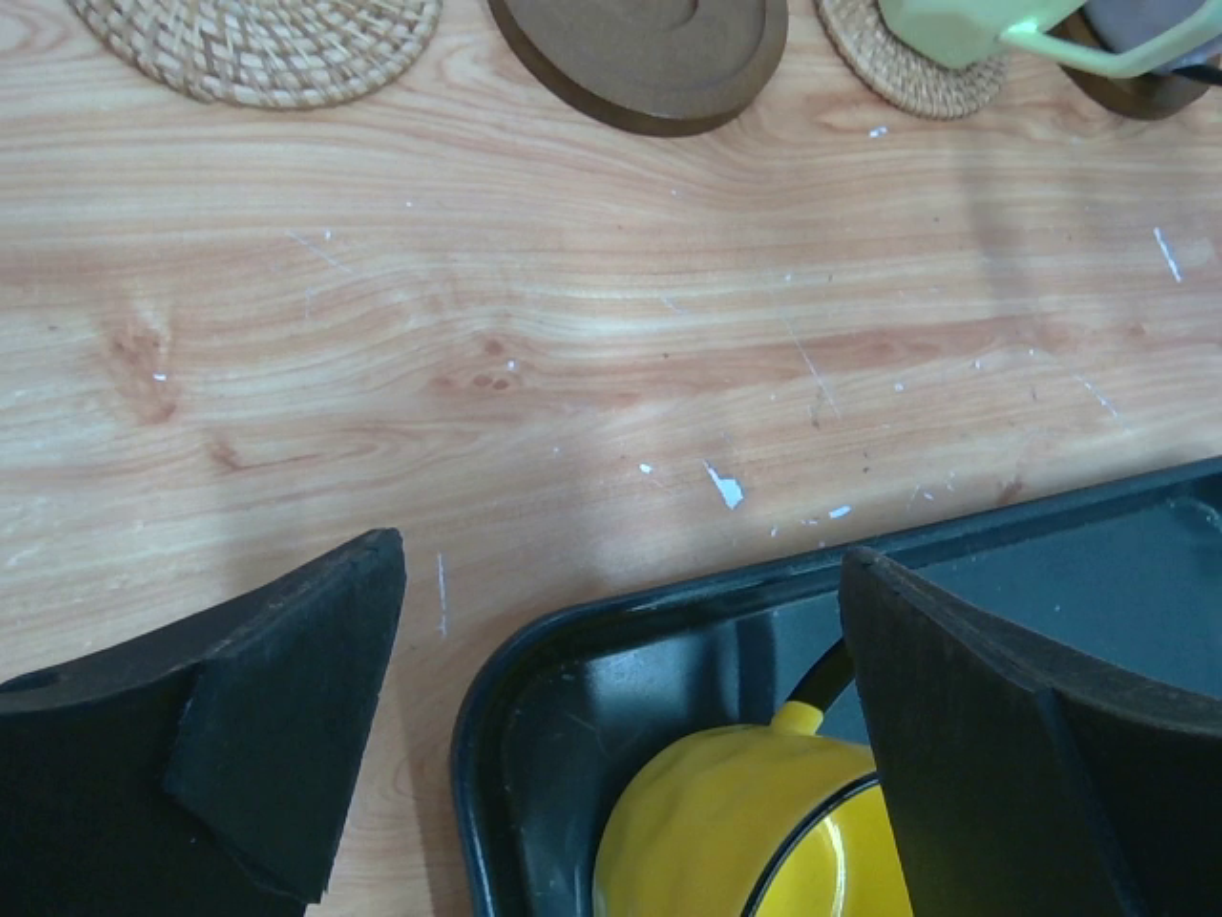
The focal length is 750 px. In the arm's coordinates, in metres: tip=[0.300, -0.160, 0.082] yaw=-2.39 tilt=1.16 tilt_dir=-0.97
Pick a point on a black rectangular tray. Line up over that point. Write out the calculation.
Black rectangular tray: at (505, 744)
Going straight down, the gripper lands at: (544, 588)
Error right in the picture ≈ -0.009 m
Error up in the picture ≈ -0.042 m
Picture right, in the arm's axes = (cos(yaw), sin(yaw)) = (cos(-2.39), sin(-2.39)) = (-0.731, -0.683)
Picture up, in the arm's axes = (-sin(yaw), cos(yaw)) = (0.683, -0.731)
Move = error right × picture right + error up × picture up = -0.009 × (-0.731, -0.683) + (-0.042) × (0.683, -0.731) = (-0.022, 0.037) m
Target = tip + move = (0.300, -0.160) + (-0.022, 0.037) = (0.278, -0.123) m
Distance to move = √((-0.022)² + 0.037²) = 0.043 m
Lined up to begin with (within 0.02 m)? 0.043 ≥ 0.02, so no
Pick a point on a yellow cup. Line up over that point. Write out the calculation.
Yellow cup: at (736, 839)
Going straight down, the gripper lands at: (544, 588)
Error right in the picture ≈ 0.025 m
Error up in the picture ≈ -0.054 m
Picture right, in the arm's axes = (cos(yaw), sin(yaw)) = (cos(-2.39), sin(-2.39)) = (-0.731, -0.683)
Picture up, in the arm's axes = (-sin(yaw), cos(yaw)) = (0.683, -0.731)
Move = error right × picture right + error up × picture up = 0.025 × (-0.731, -0.683) + (-0.054) × (0.683, -0.731) = (-0.055, 0.022) m
Target = tip + move = (0.300, -0.160) + (-0.055, 0.022) = (0.245, -0.138) m
Distance to move = √((-0.055)² + 0.022²) = 0.059 m
Lined up to begin with (within 0.02 m)? 0.059 ≥ 0.02, so no
